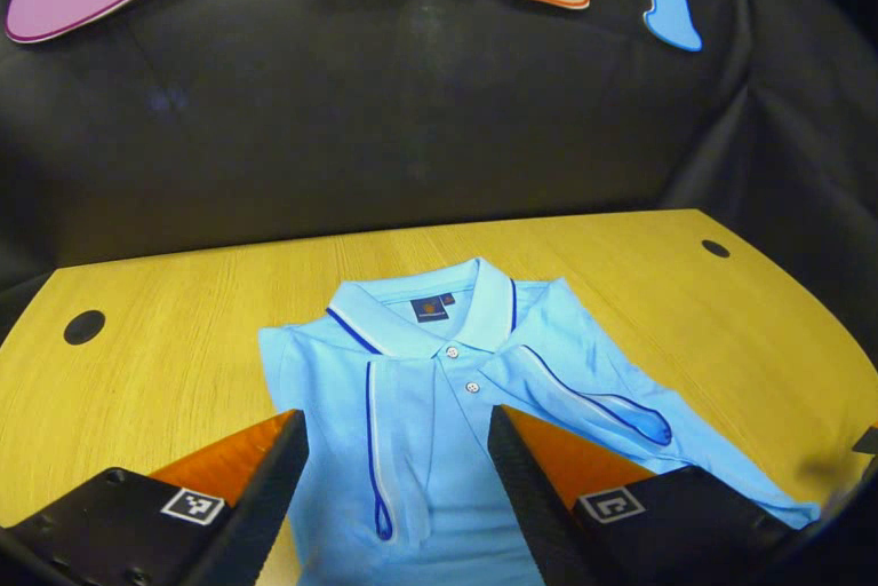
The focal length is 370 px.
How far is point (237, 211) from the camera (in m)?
0.373
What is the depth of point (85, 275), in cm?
34.5
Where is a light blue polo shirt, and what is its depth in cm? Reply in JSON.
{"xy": [443, 343], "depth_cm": 27.5}
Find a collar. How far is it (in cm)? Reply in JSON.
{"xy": [386, 334], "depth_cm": 28.3}
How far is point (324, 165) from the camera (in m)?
0.364
